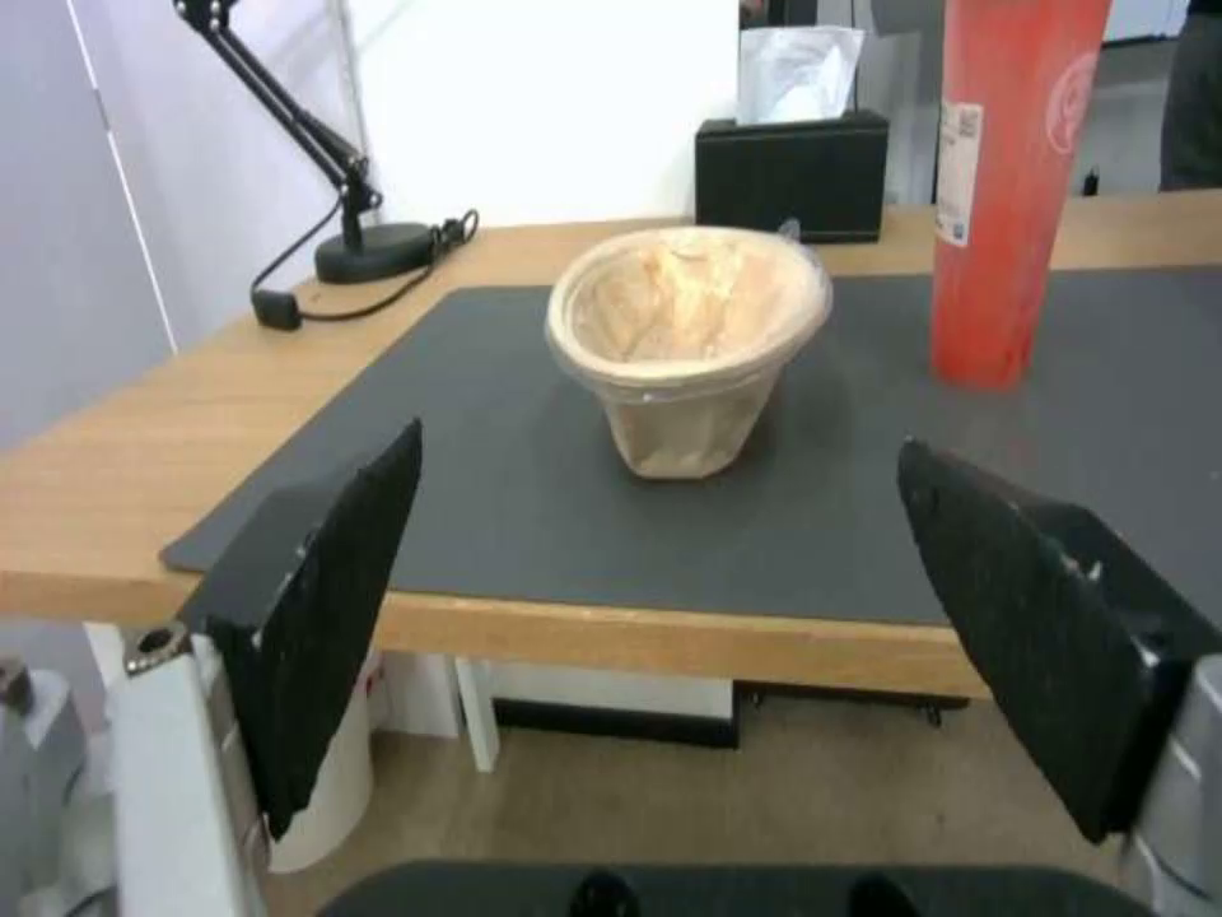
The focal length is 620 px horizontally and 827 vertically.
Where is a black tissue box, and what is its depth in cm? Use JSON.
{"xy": [816, 173], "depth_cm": 63.6}
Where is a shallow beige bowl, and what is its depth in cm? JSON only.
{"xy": [676, 322], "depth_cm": 40.5}
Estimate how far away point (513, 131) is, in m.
0.861
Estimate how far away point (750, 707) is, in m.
1.173
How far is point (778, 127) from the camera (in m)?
0.634
